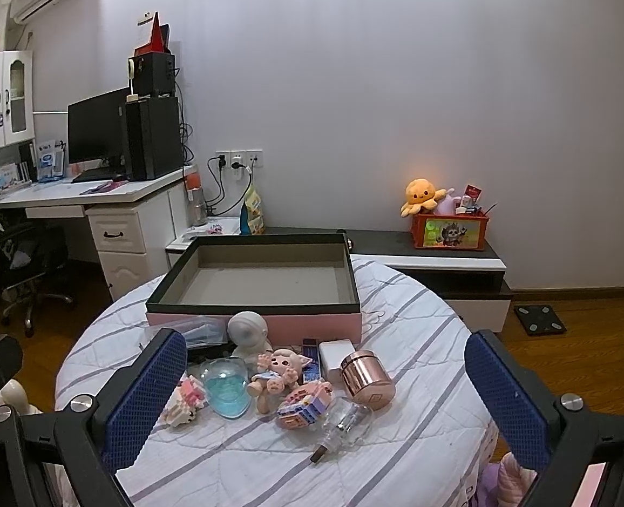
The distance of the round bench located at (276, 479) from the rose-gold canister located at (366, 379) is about 12.8 cm.
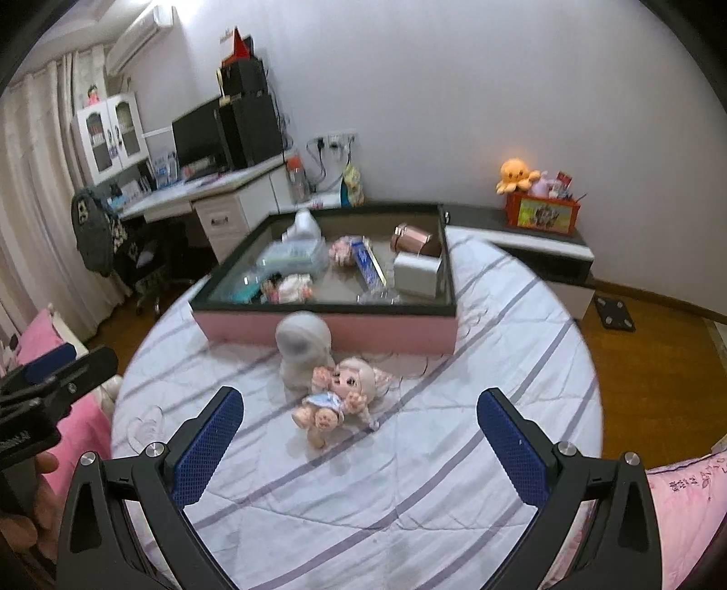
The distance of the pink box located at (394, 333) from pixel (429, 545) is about 17.4 cm.
